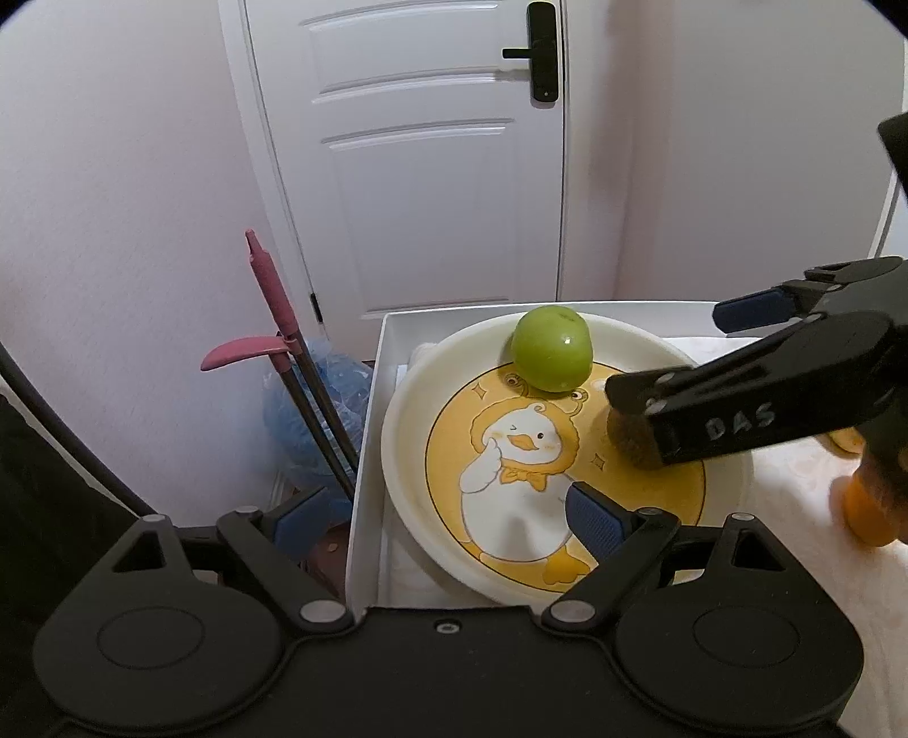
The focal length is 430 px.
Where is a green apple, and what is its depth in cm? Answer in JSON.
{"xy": [552, 348], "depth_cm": 23.4}
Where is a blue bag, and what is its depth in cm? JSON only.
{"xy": [288, 422], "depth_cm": 81.7}
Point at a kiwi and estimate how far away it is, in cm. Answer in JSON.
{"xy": [627, 437], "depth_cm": 21.7}
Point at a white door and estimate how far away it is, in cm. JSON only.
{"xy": [432, 159], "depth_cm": 96.5}
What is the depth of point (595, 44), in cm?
72.3
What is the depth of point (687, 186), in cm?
71.4
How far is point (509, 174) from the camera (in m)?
0.995
